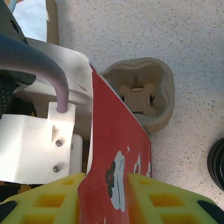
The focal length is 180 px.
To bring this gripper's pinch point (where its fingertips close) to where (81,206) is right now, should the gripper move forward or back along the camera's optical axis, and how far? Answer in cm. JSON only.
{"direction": "back", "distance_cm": 1.8}

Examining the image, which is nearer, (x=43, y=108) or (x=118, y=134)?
(x=118, y=134)

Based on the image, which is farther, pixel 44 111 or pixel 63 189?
pixel 44 111

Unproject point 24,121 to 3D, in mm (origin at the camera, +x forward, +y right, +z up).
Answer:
(138, -67, -7)

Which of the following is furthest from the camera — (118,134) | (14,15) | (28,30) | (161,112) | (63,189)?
(14,15)

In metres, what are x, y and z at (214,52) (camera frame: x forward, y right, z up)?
(0.340, 0.187, 0.109)

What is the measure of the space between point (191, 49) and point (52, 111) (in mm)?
315

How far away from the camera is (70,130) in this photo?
0.14 m

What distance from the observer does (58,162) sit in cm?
13.7

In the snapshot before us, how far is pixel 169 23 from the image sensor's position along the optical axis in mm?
382

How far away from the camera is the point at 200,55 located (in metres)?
0.35

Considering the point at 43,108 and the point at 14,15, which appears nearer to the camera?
the point at 43,108

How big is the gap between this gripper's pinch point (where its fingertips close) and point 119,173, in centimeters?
3.0

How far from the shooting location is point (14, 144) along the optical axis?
134 millimetres

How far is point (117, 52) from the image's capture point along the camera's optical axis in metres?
0.39

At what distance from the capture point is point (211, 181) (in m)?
0.28

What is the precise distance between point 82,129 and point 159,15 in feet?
1.12

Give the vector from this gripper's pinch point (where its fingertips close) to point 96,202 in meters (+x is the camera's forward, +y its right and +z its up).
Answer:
(-0.009, -0.004, -0.006)

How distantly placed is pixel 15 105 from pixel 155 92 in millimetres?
199

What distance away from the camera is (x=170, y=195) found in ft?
0.23

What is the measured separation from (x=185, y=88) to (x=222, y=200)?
0.609 ft

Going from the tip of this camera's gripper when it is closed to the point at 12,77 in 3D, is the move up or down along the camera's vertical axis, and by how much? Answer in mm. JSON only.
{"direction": "up", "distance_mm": 49}

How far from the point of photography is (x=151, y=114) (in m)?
0.28

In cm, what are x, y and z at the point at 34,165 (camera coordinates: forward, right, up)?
(13.4, -5.8, -4.0)

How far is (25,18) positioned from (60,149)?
43.2 cm

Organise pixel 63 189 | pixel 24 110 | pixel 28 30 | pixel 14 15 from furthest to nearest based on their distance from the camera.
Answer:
pixel 14 15, pixel 28 30, pixel 24 110, pixel 63 189
